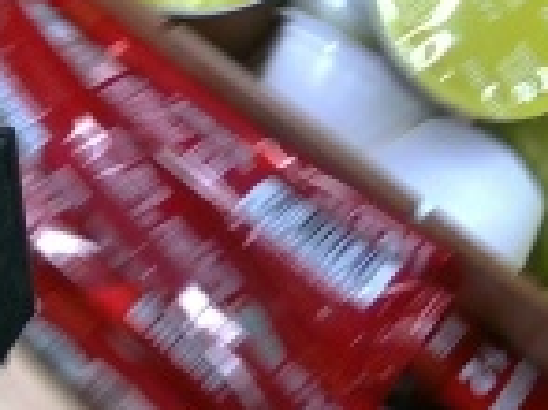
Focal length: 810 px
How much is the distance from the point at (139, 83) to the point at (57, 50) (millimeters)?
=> 19 millimeters
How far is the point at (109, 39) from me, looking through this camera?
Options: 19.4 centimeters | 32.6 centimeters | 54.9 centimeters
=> 19.4 centimeters
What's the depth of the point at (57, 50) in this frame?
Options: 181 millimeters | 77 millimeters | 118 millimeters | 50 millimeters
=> 181 millimeters
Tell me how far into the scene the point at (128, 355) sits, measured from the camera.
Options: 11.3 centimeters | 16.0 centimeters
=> 16.0 centimeters
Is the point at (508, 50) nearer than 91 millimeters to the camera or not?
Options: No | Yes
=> No
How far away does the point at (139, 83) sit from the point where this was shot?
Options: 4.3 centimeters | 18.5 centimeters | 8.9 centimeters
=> 18.5 centimeters
